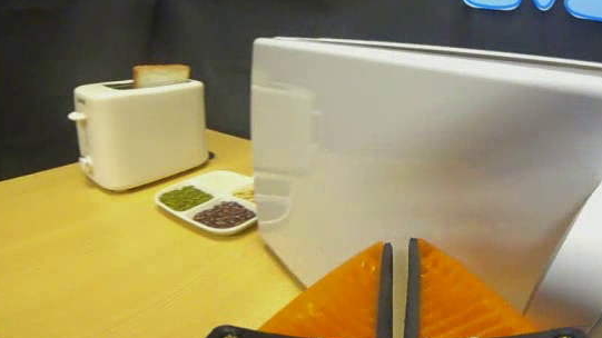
Range to the point at x=426, y=5, in inches? Leave out the unit.
22.9
Tell me: the point at x=229, y=259 or the point at x=469, y=202, which is nearer the camera?
point at x=469, y=202
Find the depth of the point at x=226, y=126. Use inches. Leave out the unit.
34.6
How far from the camera would you say the point at x=106, y=129 is, in inches? Leave out the unit.
18.6
What's the straight distance from the point at x=226, y=126 over to the point at x=139, y=196, in inches? Leave out the unit.
16.1
depth of the point at x=146, y=214
Use inches. Leave out the unit.
18.0
Judging from the image, how far is the point at x=229, y=259 from the point at x=146, y=214, in inches? Leave out the unit.
6.6
Camera-to-point at x=139, y=196 range, in inches? Leave out the unit.
20.1
